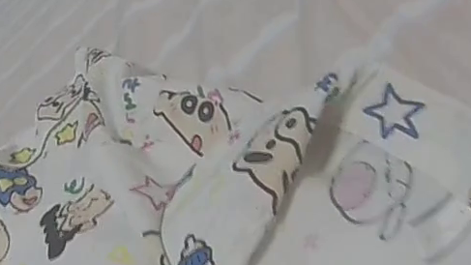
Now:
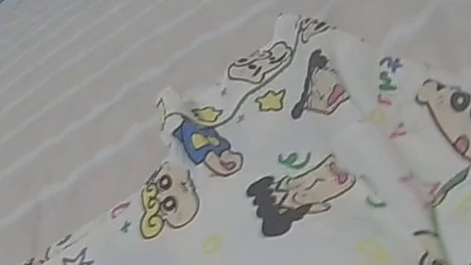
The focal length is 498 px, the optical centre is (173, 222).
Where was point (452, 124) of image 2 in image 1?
[186, 126]
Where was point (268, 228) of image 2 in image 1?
[52, 251]
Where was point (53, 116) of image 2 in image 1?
out of view
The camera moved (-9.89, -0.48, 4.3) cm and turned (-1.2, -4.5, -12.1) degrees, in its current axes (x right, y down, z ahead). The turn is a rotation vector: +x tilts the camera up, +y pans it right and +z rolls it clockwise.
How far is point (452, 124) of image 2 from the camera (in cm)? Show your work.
Same point in image 1: (186, 126)
Lens distortion: too large to triangulate
Estimated depth ~ 22.7 cm
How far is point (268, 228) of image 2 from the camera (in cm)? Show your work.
Same point in image 1: (52, 251)
Lens distortion: small
With the camera's turn undone = (52, 251) rotated by (1.2, 4.5, 12.1) degrees = (90, 219)
Shift in x = 90 - 268 = -178 px
Pixels from centre = 90 - 173 = -83 px
Depth = (focal length * move right - pixels from centre * move ahead) / shift = (498 * (-9.89) - (-83) * 4.3) / (-178) = (-4925.22 - (-356.9)) / (-178) = -4568.32 / (-178) = 25.7 cm
